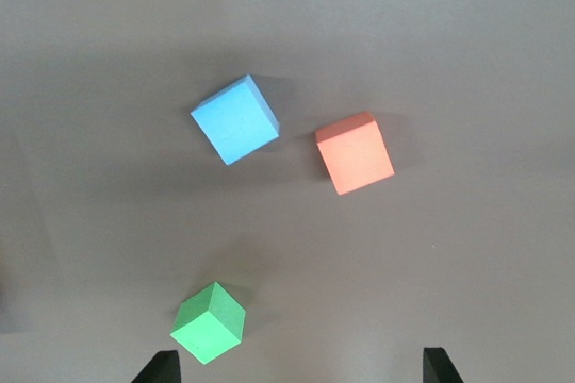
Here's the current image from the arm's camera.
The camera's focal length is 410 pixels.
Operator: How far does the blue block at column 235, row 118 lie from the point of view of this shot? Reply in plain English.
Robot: Approximately 0.390m.
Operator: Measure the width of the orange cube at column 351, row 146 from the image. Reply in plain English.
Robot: 0.061m wide.
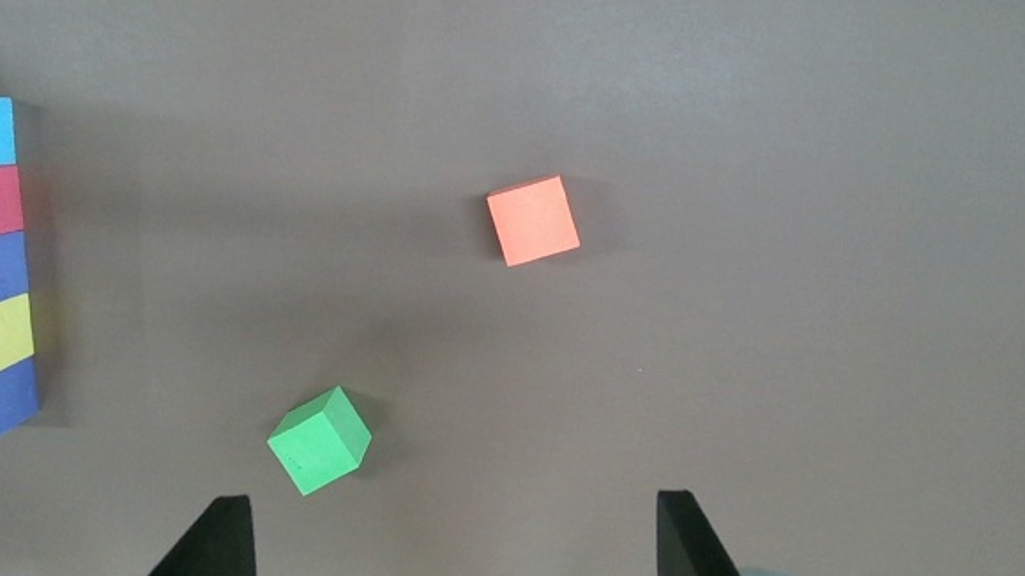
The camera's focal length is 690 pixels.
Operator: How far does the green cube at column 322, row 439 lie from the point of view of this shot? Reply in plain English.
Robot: Approximately 0.599m.
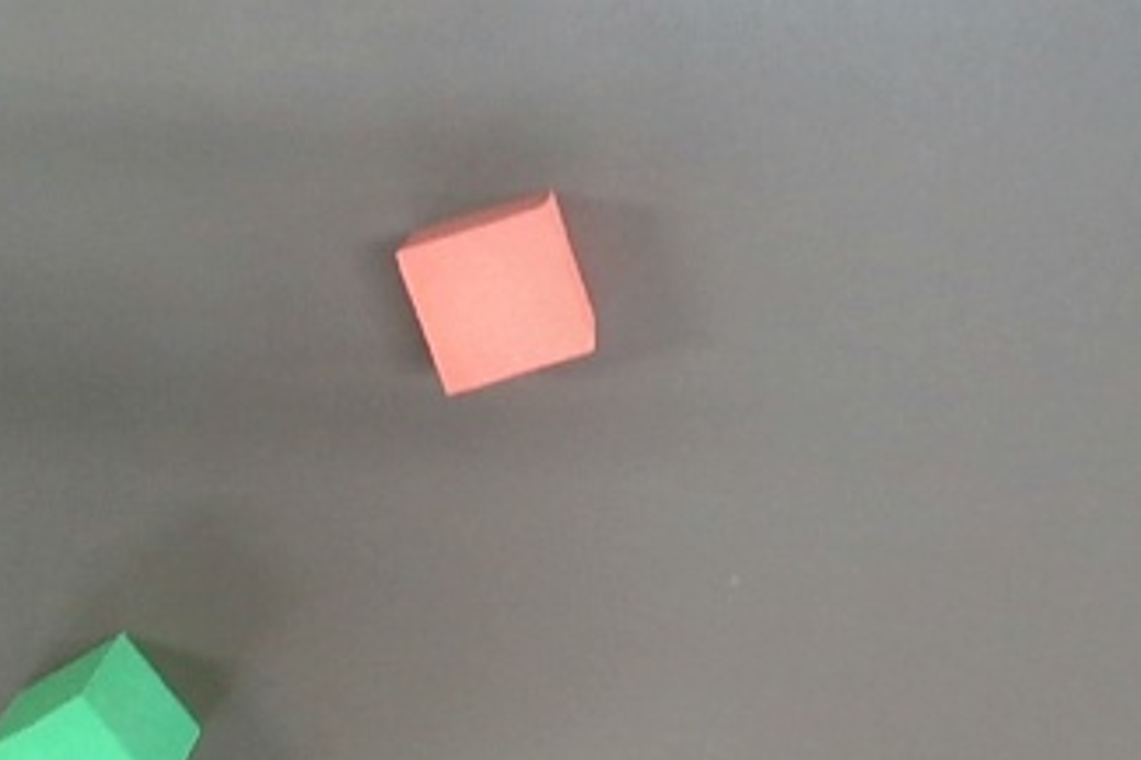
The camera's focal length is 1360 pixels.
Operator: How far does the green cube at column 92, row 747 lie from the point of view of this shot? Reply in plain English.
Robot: Approximately 0.577m.
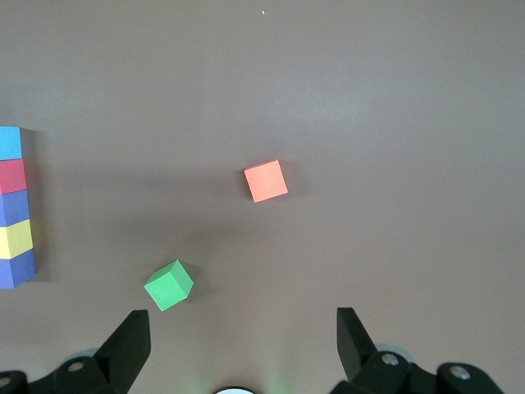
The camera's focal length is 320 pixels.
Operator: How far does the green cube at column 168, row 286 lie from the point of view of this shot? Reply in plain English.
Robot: Approximately 0.596m.
